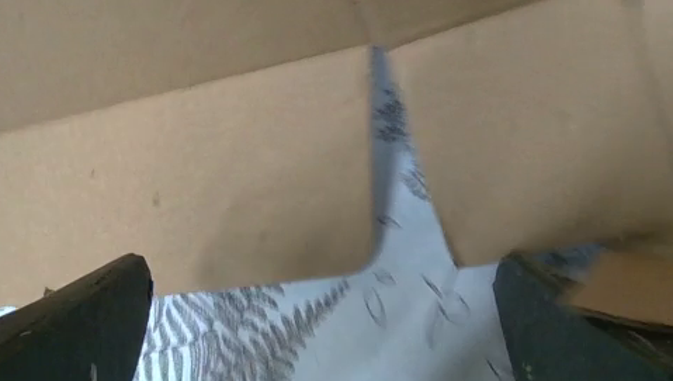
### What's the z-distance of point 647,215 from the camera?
approx. 14.9 centimetres

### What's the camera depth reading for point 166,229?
approx. 18.1 centimetres

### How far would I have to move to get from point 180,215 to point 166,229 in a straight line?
approx. 0.7 centimetres

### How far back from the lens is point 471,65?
approx. 14.8 centimetres

